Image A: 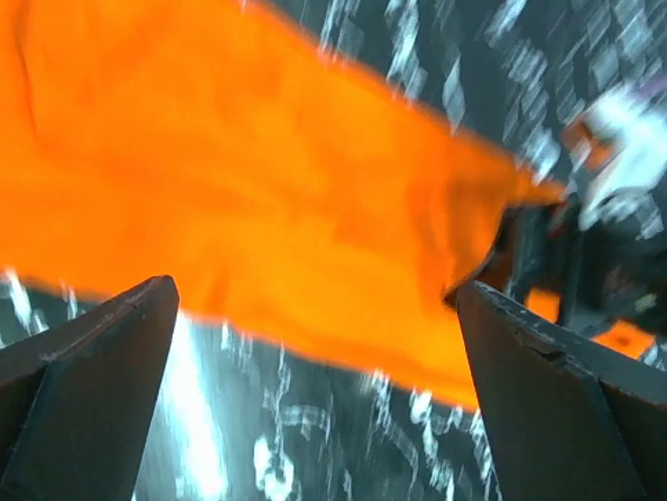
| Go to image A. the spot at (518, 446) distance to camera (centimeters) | 11 |
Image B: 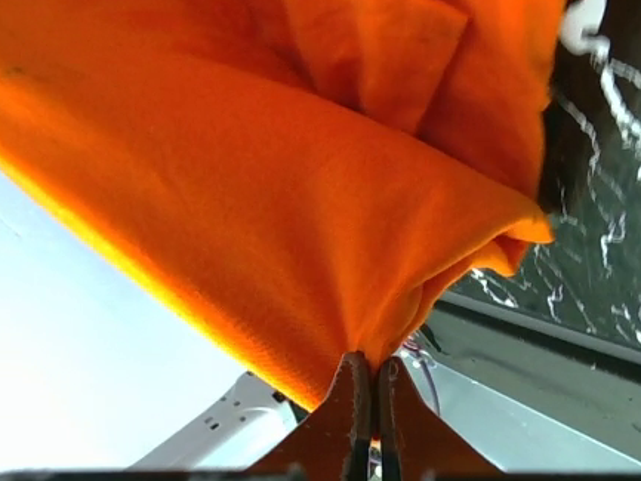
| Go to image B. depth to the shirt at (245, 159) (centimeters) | 19 |
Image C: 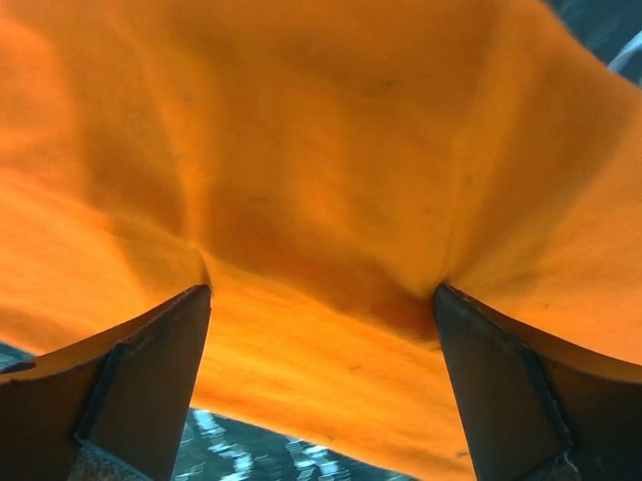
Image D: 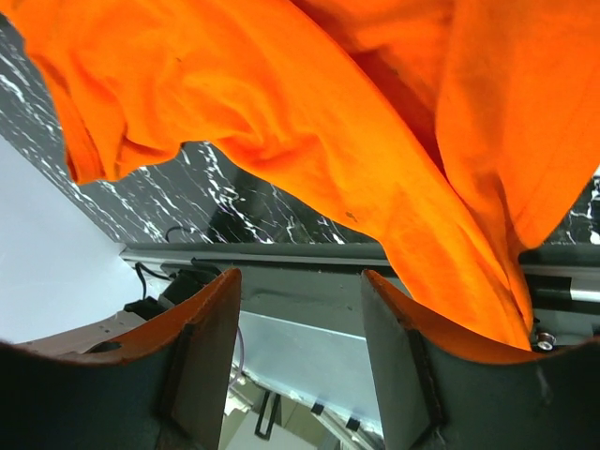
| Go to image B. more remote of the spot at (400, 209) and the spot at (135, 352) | spot at (135, 352) |
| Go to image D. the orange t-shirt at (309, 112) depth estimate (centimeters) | 24 |
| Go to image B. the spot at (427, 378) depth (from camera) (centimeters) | 70 |
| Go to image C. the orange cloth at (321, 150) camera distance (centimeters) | 12 |
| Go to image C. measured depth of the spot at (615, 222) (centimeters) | 12 |
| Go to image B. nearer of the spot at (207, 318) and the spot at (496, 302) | spot at (207, 318) |
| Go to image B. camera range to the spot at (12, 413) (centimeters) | 79 |
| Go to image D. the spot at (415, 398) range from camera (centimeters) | 8 |
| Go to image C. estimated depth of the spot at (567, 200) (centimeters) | 12 |
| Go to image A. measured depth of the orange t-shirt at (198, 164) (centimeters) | 34 |
